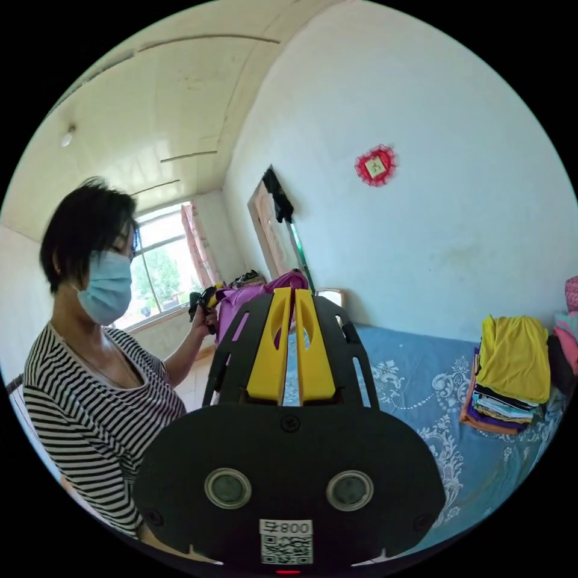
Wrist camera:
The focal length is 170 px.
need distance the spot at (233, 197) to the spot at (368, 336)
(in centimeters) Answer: My estimate is 460.8 cm.
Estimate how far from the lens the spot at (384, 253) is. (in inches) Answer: The depth is 56.3 in.
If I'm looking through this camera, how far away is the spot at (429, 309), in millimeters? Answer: Close to 1206 mm.
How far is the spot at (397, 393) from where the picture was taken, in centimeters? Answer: Its depth is about 90.7 cm.
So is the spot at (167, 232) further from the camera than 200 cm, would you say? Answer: Yes.
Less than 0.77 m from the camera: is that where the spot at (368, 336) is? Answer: No.
